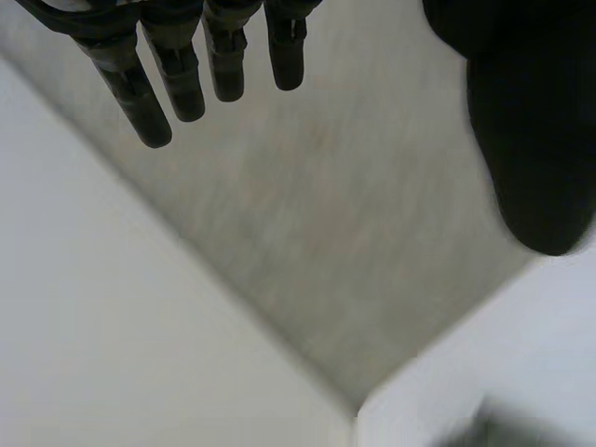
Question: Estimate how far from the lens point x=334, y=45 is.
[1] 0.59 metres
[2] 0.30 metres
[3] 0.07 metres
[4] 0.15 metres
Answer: 1

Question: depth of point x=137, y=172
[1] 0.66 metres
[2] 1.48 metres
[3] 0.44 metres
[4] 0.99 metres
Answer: 1

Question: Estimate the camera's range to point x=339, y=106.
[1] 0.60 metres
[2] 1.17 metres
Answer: 1

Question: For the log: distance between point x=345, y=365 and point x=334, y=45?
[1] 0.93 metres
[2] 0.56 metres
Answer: 2

